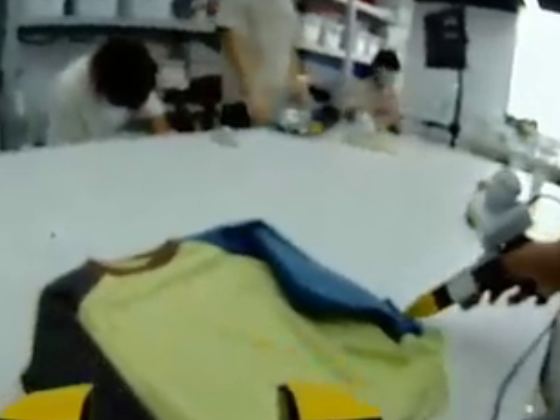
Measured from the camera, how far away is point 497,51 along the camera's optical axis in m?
4.093

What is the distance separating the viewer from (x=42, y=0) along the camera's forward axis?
5.454 feet

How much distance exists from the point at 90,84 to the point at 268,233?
40.52 inches

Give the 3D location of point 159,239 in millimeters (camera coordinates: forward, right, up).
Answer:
(536, -173, -42)

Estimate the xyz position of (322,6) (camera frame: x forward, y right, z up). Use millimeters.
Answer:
(3658, 548, 2105)

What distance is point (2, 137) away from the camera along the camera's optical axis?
2.103 m

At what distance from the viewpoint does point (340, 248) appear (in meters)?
0.604

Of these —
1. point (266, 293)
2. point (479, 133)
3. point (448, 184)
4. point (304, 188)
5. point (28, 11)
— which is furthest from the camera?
point (479, 133)

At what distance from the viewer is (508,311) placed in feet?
1.575

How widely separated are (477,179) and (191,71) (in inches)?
96.65

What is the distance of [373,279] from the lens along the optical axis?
521 mm

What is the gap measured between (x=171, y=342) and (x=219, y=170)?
0.633 m

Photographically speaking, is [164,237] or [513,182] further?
[164,237]

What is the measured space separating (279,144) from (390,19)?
12.673 feet

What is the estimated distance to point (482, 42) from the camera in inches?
166.42

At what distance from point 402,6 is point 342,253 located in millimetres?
5003

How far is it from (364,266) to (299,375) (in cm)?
26.1

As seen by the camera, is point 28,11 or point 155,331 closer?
point 155,331

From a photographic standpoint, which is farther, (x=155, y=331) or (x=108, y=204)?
(x=108, y=204)

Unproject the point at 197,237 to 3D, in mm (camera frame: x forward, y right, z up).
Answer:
(537, -116, -39)

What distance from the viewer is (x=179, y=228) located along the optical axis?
1.915 feet

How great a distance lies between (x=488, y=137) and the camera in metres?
3.341

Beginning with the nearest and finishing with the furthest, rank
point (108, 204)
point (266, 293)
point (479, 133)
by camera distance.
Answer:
point (266, 293) < point (108, 204) < point (479, 133)
